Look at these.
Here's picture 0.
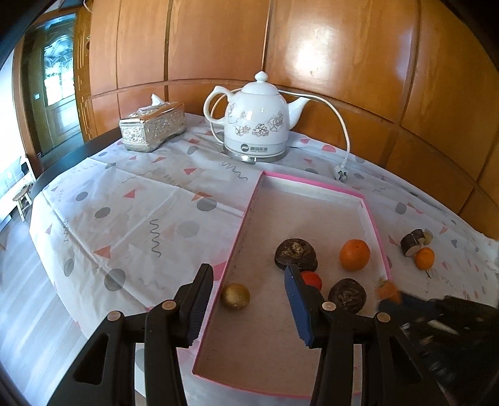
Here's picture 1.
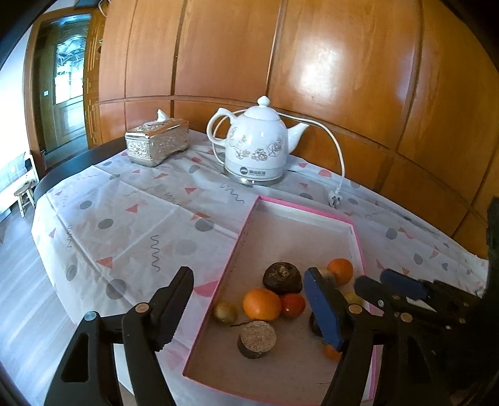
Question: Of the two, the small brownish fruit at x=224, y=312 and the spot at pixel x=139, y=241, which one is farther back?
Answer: the spot at pixel x=139, y=241

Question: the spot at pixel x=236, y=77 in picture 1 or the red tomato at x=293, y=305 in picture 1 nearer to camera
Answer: the red tomato at x=293, y=305 in picture 1

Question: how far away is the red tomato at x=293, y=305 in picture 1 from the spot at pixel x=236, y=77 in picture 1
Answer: 59.3 cm

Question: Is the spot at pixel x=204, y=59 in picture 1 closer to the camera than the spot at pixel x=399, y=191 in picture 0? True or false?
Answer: false

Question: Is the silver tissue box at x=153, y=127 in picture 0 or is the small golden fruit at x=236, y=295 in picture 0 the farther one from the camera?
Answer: the silver tissue box

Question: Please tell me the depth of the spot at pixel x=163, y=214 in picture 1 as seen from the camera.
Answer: 31.2 cm

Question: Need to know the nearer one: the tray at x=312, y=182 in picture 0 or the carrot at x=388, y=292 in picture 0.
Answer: the carrot

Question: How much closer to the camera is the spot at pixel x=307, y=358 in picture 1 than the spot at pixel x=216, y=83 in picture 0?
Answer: 33.5 cm

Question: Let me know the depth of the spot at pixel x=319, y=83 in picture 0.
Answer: 37.9 cm

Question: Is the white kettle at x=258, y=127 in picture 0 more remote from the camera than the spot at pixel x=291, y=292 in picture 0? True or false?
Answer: true

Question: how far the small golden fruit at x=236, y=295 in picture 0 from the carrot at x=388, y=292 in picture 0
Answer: 14.3 cm

